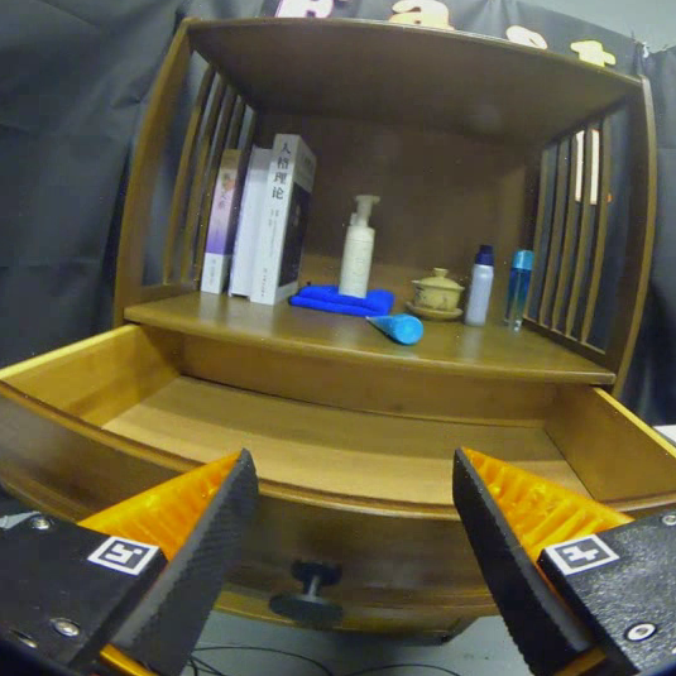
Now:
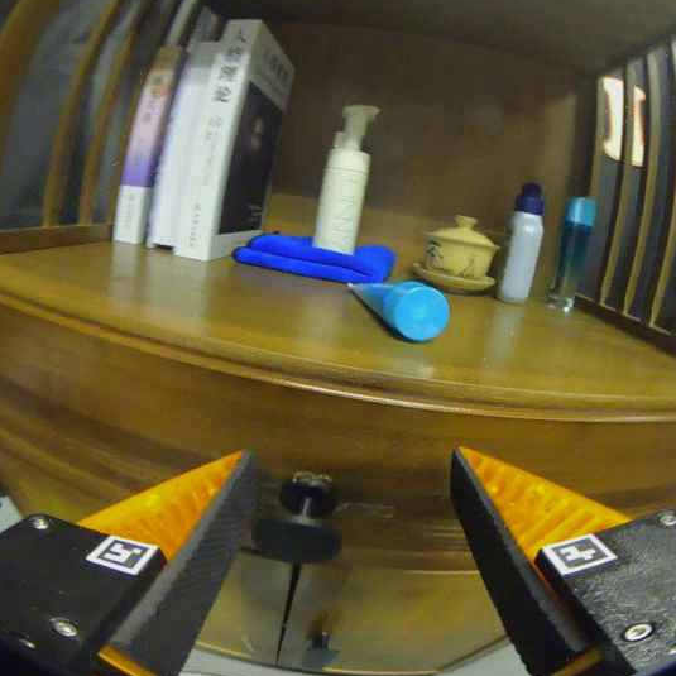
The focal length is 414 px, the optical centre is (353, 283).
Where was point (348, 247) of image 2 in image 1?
[362, 293]
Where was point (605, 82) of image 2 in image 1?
[545, 157]
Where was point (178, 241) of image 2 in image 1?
[252, 293]
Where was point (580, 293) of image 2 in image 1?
[526, 316]
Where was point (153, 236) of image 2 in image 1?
[232, 289]
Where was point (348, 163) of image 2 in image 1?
[360, 236]
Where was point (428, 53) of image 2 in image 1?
[414, 142]
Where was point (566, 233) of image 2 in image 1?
[513, 276]
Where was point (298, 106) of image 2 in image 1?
[321, 187]
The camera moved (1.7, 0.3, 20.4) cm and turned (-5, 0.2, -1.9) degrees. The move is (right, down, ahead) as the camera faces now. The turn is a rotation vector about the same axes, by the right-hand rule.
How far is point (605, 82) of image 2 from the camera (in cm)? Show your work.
In image 1: (545, 157)
Lens distortion: too large to triangulate
Estimated depth ≈ 40.3 cm
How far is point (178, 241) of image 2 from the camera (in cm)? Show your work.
In image 1: (252, 293)
Lens distortion: too large to triangulate
Estimated depth ≈ 34.2 cm
